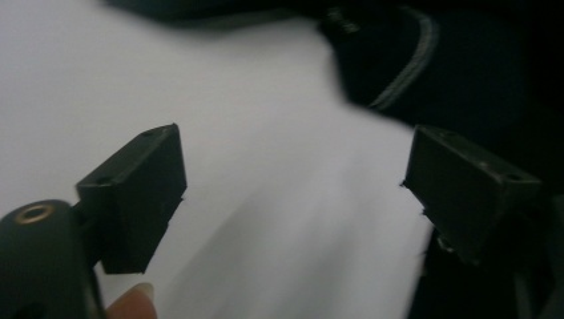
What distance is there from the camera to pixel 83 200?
0.064m

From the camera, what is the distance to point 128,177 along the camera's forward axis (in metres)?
0.068

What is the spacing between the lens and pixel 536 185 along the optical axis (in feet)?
0.208

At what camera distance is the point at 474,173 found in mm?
71

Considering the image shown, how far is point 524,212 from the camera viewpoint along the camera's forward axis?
6.5cm

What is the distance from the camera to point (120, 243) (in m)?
0.070

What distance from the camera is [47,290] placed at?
4.9 cm
